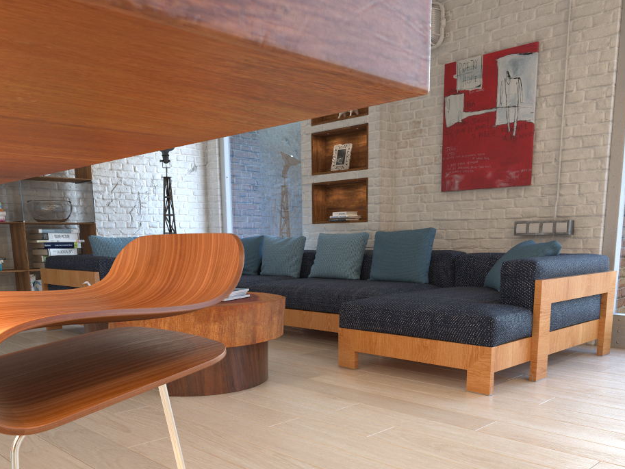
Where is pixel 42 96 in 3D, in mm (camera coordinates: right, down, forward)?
(-168, -83, 396)

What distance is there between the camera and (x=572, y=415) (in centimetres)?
245

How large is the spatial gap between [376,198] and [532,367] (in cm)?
246

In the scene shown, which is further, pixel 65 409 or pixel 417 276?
pixel 417 276

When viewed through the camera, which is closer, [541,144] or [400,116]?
[541,144]

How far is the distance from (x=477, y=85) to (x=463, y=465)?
3462 millimetres

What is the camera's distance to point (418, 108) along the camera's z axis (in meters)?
5.16

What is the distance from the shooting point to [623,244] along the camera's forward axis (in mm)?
4066

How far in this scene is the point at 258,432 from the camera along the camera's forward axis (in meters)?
2.27

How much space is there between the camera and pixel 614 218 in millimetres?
4058

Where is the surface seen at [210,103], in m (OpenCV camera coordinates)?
(-0.07, -0.08, 0.42)

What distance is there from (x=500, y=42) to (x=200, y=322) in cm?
318

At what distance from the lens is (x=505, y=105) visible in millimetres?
4578

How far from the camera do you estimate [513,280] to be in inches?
124

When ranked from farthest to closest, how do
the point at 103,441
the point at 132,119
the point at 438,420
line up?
the point at 438,420 > the point at 103,441 > the point at 132,119

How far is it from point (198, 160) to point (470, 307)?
4.90 m

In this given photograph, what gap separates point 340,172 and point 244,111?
5112 mm

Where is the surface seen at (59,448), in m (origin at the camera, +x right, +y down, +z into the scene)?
(-0.94, 0.78, 2.12)

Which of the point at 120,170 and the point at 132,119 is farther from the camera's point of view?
the point at 120,170

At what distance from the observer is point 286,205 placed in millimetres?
6448

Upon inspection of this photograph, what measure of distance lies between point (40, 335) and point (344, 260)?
2.57 m

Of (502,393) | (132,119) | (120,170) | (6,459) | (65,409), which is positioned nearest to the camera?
(132,119)

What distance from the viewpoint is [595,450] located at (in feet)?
6.65
